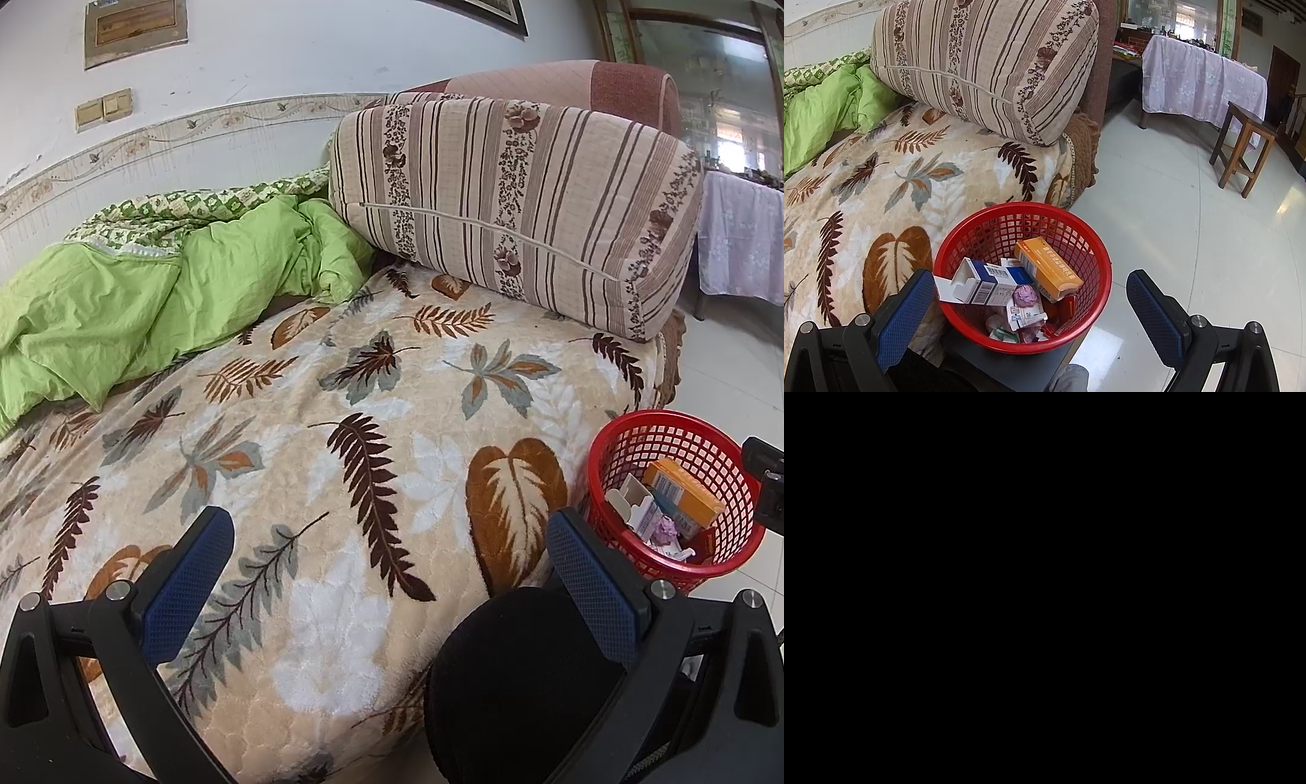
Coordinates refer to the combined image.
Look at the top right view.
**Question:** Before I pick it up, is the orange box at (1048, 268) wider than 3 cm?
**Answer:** yes

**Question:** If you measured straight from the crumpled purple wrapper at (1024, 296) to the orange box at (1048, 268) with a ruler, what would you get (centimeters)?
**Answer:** 4.9 cm

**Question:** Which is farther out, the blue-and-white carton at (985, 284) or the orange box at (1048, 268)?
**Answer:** the orange box

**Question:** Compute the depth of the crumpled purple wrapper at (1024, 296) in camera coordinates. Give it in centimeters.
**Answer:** 29.0 cm

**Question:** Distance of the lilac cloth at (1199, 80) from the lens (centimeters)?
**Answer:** 114.1 cm

